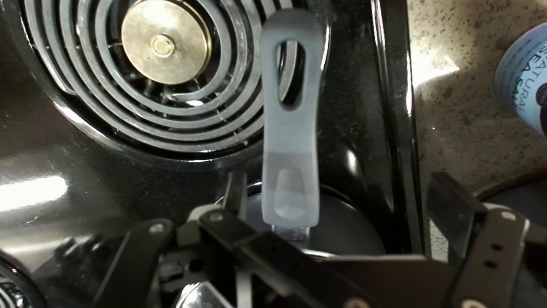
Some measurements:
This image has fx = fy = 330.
Question: Is the spot at pixel (215, 132) set back farther from the camera than the spot at pixel (274, 250)?
Answer: Yes.

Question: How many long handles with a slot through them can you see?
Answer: There is one.

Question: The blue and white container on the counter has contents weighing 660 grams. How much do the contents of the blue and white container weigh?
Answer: 660 grams

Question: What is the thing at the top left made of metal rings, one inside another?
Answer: It is a coil burner on a stove.

Question: Along the viewing direction, how far away is the spot at pixel (401, 279)? Round it.
Answer: 9 cm.

Question: Relative to the camera, is the coil burner located at (164, 38) nearer than the spot at pixel (109, 184)?
Answer: Yes.

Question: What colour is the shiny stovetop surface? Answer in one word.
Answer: Black

